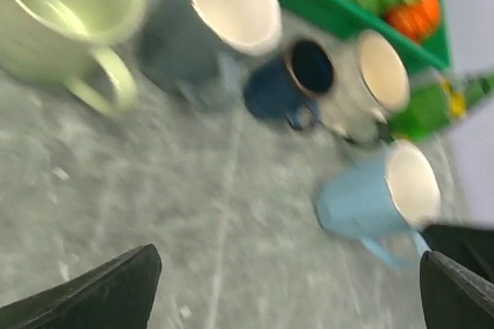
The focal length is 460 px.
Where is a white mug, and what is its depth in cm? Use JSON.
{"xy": [371, 90], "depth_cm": 47.4}
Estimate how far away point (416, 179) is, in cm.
47.4
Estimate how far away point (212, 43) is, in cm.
32.3
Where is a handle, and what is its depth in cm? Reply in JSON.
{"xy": [112, 65], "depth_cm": 29.5}
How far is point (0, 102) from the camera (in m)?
0.317
